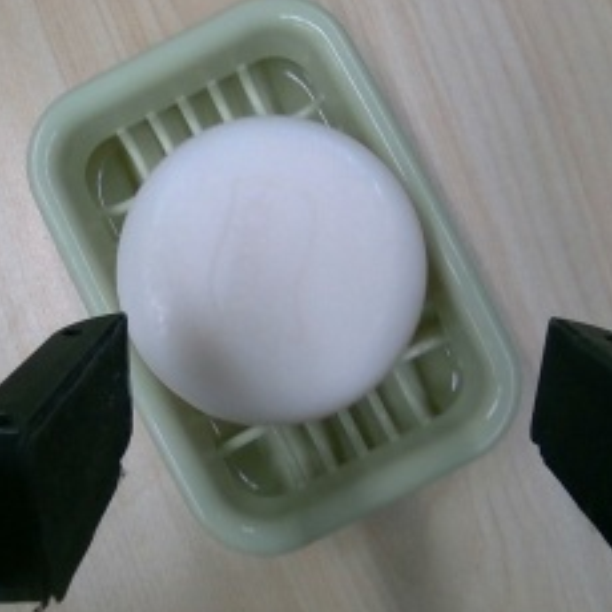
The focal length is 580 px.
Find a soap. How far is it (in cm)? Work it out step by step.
Position in the image: (272, 267)
Edge pixels: (118, 270), (427, 270)
Apparent size = 427 - 118 = 309 px
Physical size ≈ 6.2 cm
Depth = focal length · physical size / apparent size = 580 · 6.2 / 309 = 11.6 cm
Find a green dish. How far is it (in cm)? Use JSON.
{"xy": [477, 373], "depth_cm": 13.9}
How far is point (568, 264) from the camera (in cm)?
16.6
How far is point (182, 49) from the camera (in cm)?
13.6
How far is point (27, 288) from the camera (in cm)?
17.1
